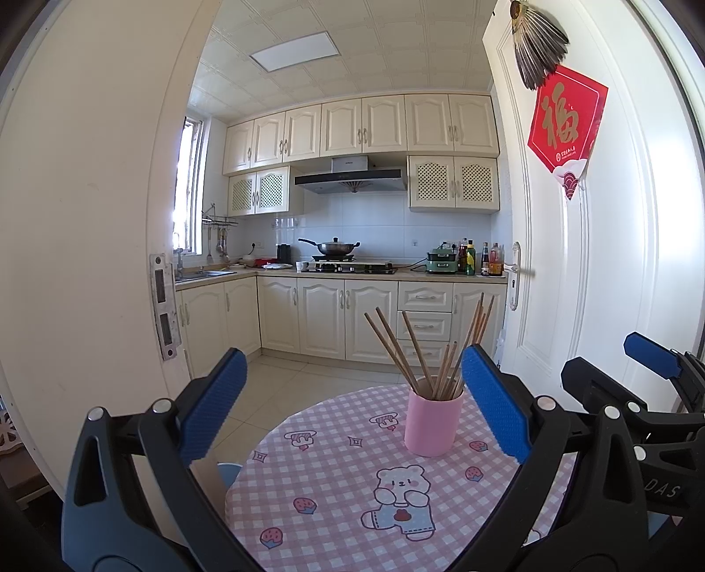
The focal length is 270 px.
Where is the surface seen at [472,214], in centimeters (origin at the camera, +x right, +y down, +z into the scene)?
(105.1, -50.2, 223.6)

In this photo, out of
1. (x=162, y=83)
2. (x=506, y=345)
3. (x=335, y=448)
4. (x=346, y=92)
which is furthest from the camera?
(x=346, y=92)

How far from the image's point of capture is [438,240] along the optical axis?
92.71 inches

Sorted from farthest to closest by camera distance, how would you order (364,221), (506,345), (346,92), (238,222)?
(238,222)
(364,221)
(346,92)
(506,345)

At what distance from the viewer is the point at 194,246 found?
2227 millimetres

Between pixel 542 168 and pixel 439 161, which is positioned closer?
pixel 542 168

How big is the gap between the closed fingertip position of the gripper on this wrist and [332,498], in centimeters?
28.0

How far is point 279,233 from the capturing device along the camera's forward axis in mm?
2757

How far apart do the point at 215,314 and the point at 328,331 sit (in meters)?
0.896

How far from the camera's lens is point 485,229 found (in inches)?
87.08

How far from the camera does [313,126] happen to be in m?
2.152

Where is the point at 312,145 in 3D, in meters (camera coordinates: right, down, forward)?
(-0.369, -1.092, 2.169)

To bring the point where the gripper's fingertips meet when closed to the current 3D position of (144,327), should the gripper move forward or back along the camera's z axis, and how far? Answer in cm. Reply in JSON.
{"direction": "forward", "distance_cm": 11.8}

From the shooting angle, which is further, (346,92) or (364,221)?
(364,221)

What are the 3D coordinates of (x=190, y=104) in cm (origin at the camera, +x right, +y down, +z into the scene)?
(-151.6, -154.1, 181.0)

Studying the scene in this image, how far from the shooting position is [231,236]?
8.723ft

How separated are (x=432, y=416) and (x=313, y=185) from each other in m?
2.187

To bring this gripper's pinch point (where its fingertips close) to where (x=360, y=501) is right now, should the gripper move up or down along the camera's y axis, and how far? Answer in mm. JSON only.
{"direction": "down", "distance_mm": 251}

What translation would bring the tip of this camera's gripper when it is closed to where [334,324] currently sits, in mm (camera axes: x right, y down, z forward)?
(-158, 385, 1982)

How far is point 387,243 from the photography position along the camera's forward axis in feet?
8.117

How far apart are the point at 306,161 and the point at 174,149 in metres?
2.137

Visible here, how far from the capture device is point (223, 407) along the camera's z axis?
3.43 inches

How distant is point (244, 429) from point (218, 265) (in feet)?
5.523

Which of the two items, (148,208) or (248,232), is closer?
(148,208)

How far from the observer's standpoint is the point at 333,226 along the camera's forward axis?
8.497ft

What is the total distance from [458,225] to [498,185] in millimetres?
529

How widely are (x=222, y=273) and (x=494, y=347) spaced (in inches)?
85.94
